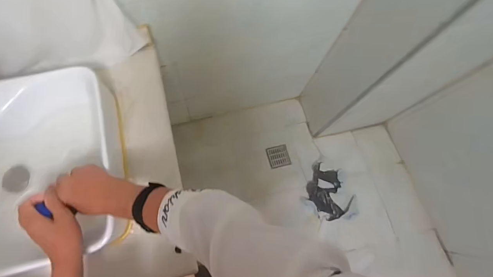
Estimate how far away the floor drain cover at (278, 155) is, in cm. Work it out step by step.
Endpoints: (267, 159), (289, 154)
Real size ≈ 10.7 cm
Size in pixels = √((289 - 267)² + (159 - 154)²) = 23 px
Focal length ≈ 280 px
Depth = focal length × real size / size in pixels = 280 × 10.7 / 23 = 130.3 cm
